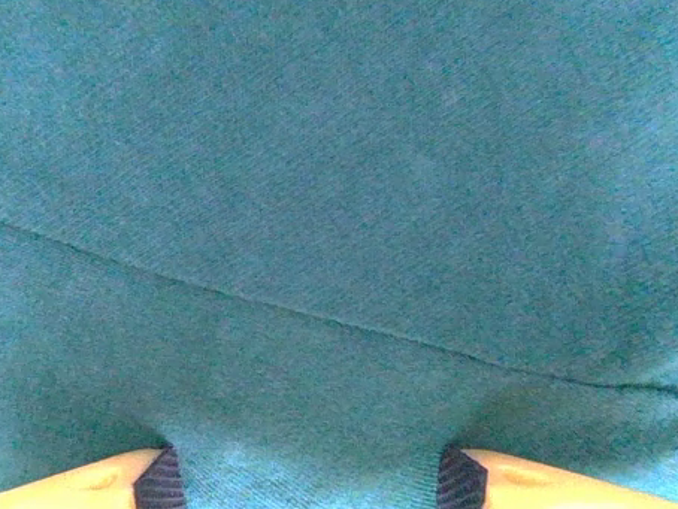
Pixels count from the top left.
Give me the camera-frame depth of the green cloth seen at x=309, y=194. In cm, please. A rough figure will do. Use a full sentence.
Seen from the camera, the green cloth lies at a depth of 7 centimeters.
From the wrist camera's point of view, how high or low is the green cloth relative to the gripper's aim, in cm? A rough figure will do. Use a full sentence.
The up/down offset of the green cloth from the tool axis, in the gripper frame, is 5 centimeters up.
